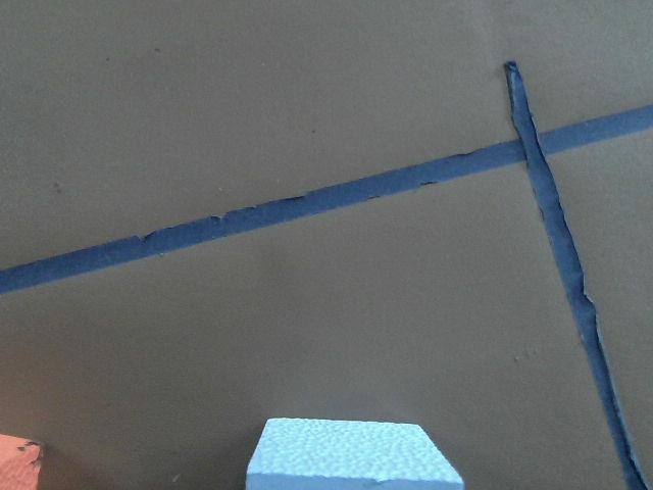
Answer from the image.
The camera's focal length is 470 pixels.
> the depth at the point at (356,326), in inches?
About 7.6 inches from the camera.
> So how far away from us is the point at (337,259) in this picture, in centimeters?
Estimated at 19.5 centimeters.
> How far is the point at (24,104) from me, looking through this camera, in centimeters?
Maybe 20.1 centimeters.
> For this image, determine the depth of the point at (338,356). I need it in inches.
About 7.5 inches.
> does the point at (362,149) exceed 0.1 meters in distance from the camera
yes
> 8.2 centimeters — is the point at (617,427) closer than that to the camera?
no
